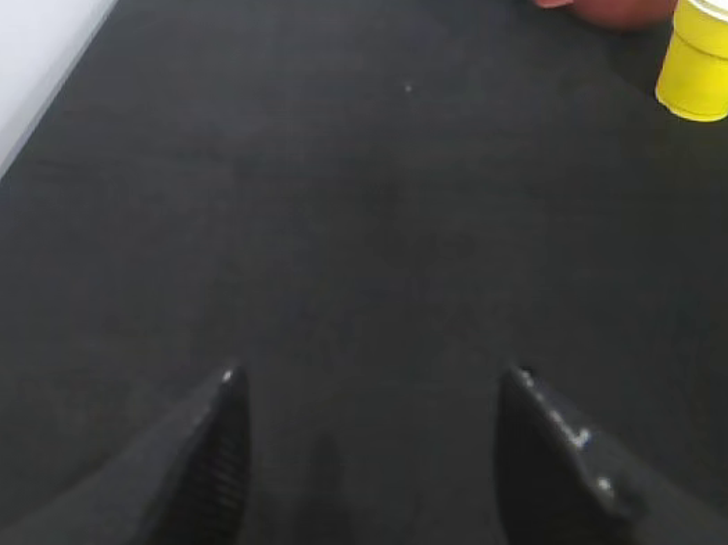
<question>From where this photo was taken, how far away is the surface at x=488, y=175? No need to be exact. Use a full sentence.</question>
<answer>In camera coordinates, the surface at x=488, y=175 has a depth of 39 cm.</answer>
<question>What distance is there between the surface at x=702, y=223 and the surface at x=43, y=366? No need to be exact. Use a full sentence.</question>
<answer>The surface at x=702, y=223 and the surface at x=43, y=366 are 34 cm apart.</answer>
<question>Estimate depth: the yellow cup seen at x=725, y=33. No need to be exact. Use a full sentence.</question>
<answer>Along the camera's viewing axis, the yellow cup seen at x=725, y=33 is 38 cm out.</answer>
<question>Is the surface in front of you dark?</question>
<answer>Yes, the surface is dark.</answer>
<question>depth of the surface at x=555, y=308
No need to be exact. Use a full sentence.</question>
<answer>Along the camera's viewing axis, the surface at x=555, y=308 is 34 cm out.</answer>
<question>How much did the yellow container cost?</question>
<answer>Can't tell from the photo.</answer>
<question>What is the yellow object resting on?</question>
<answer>It is resting on the black surface.</answer>
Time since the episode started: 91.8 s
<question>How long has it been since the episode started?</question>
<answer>It has been 91.8 seconds since the episode started.</answer>
